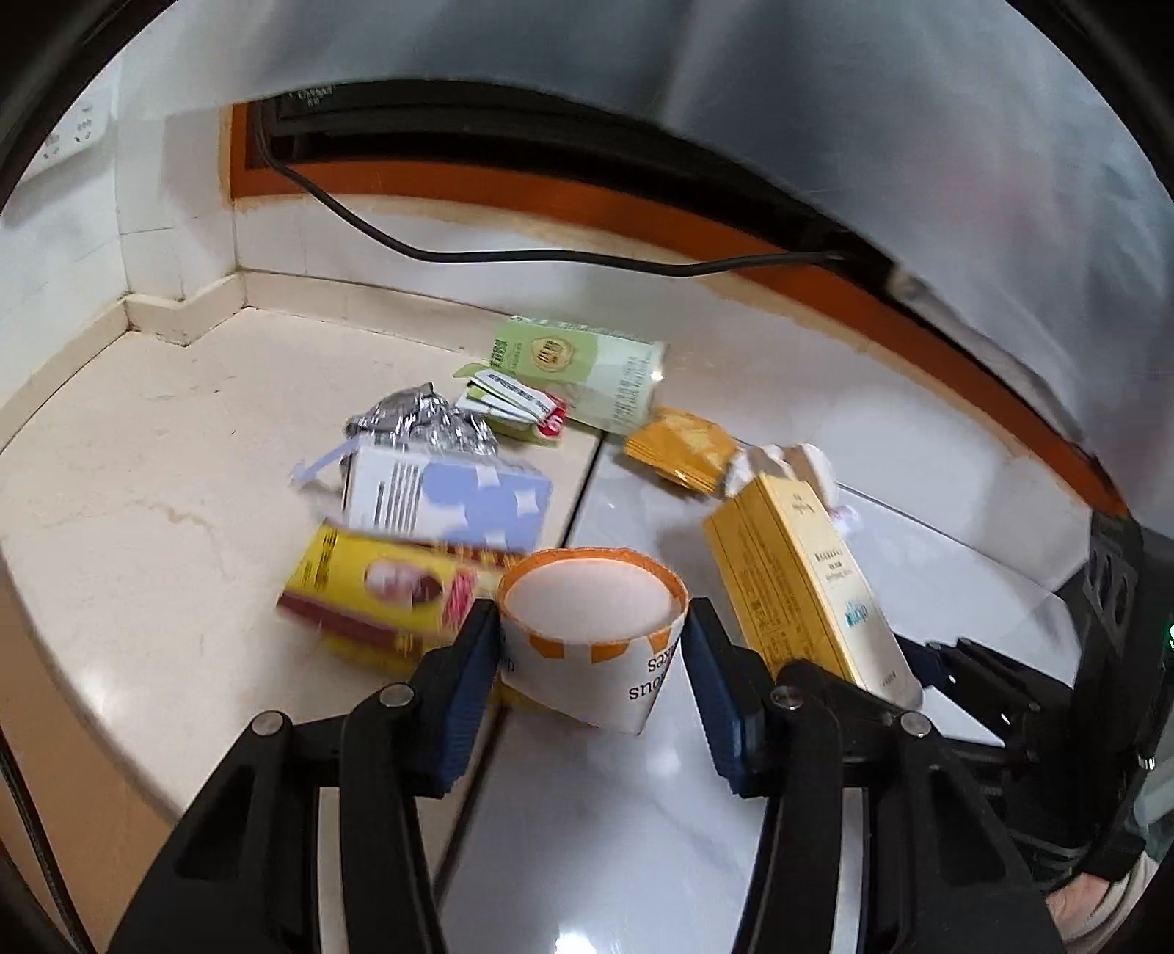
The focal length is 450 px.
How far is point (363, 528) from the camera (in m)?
0.166
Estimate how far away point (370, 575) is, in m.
0.162
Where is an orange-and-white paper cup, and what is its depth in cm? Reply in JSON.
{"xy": [595, 632], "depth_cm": 10.5}
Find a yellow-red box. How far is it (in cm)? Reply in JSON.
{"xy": [367, 588], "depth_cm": 15.8}
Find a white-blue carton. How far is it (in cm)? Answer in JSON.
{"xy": [441, 500], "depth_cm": 17.4}
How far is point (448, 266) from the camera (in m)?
0.285
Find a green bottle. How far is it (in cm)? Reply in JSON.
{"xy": [580, 368], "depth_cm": 25.5}
